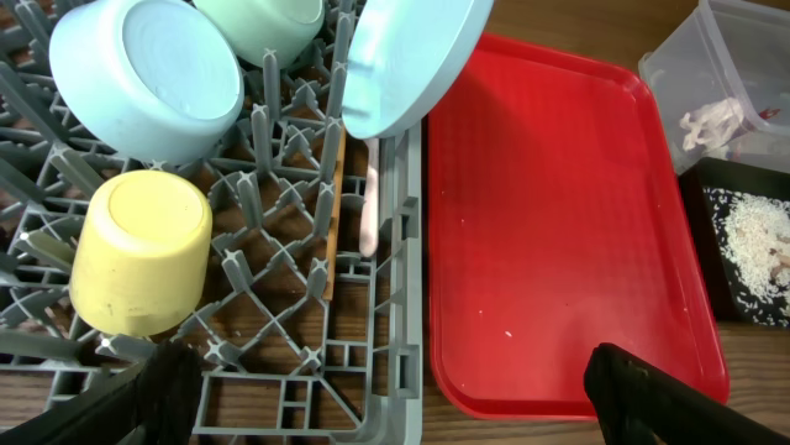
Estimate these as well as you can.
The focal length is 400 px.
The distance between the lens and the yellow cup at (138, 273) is 201 mm.
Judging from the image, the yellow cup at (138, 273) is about 92 mm long.
